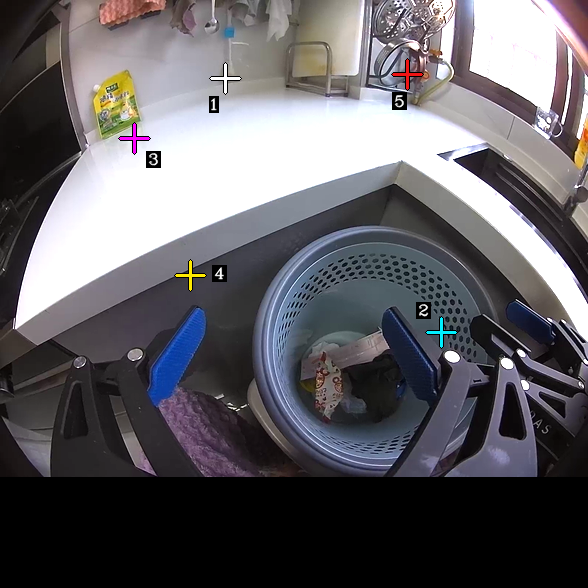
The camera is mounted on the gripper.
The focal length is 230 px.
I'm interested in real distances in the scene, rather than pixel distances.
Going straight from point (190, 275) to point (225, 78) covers 65.1 cm.
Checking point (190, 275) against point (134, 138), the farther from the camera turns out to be point (134, 138).
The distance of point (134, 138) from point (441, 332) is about 65.6 cm.
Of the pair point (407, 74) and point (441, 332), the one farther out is point (407, 74).
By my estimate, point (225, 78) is 52.8 cm from the camera.
